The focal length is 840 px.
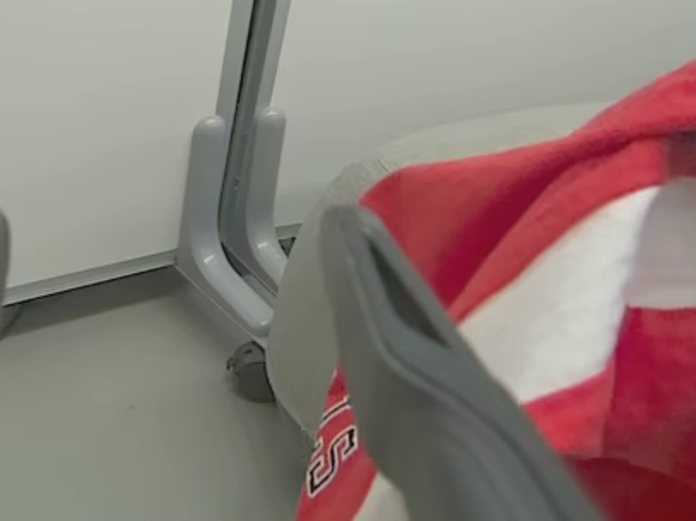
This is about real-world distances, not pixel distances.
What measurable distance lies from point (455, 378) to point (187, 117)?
789mm

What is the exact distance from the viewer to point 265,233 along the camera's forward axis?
0.982 m

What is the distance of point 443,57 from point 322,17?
0.211 metres

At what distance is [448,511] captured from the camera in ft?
0.233

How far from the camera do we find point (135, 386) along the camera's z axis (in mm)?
841

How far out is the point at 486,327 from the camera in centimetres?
17.3

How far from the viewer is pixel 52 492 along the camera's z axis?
70.7 cm

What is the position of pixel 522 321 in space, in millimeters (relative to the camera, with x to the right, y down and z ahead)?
(32, 11, 168)

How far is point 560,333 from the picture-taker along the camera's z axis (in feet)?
0.536

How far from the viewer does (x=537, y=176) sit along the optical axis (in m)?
0.187

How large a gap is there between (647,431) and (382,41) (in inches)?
32.66

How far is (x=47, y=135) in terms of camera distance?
73.2 cm

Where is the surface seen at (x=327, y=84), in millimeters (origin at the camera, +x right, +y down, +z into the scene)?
(-21, -199, 938)

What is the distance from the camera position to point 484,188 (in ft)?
0.640

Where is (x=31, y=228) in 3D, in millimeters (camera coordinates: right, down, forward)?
(-305, -29, 773)

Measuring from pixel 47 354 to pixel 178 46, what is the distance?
35.0cm
